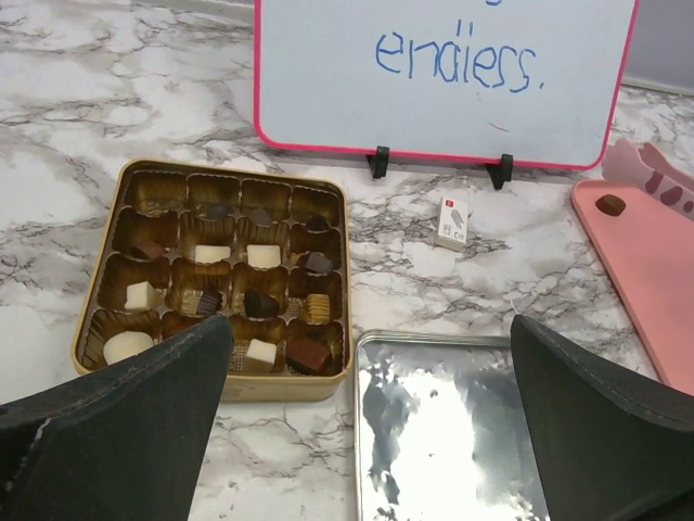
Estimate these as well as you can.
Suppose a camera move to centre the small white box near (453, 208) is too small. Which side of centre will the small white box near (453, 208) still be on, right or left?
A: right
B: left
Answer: A
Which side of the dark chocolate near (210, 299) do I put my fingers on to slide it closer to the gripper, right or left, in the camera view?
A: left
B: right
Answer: A
